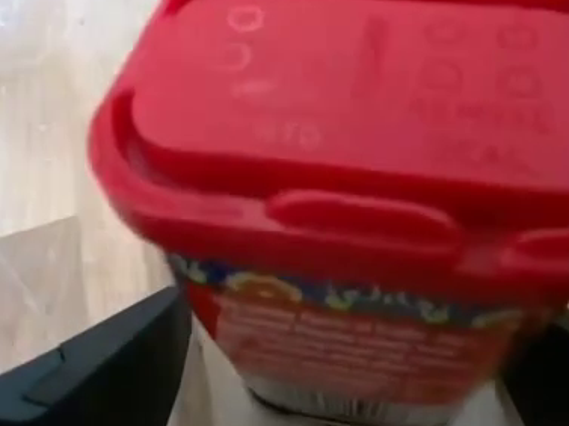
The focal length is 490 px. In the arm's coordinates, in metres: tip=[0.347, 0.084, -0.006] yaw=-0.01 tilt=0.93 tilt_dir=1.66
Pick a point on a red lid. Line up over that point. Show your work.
Red lid: pixel (378, 120)
Going straight down, the gripper lands at: (349, 310)
Gap right in the image ≈ 0.005 m
Gap up in the image ≈ -0.006 m (as if seen from straight overhead; perspective puts the point's pixel above the landing spot)
Image right, in the arm's axes = (cos(yaw), sin(yaw)) = (cos(-0.01), sin(-0.01)) = (1.000, -0.010)
Image up, in the arm's axes = (-sin(yaw), cos(yaw)) = (0.010, 1.000)
Move = gap right · image right + gap up · image up = 0.005 · (1.000, -0.010) + (-0.006) · (0.010, 1.000) = (0.005, -0.006) m
New position = tip + move = (0.347, 0.084) + (0.005, -0.006) = (0.352, 0.078) m
Length of the move = √(0.005² + (-0.006)²) = 0.008 m
Already lined up (within 0.02 m)? 0.008 < 0.02, so yes
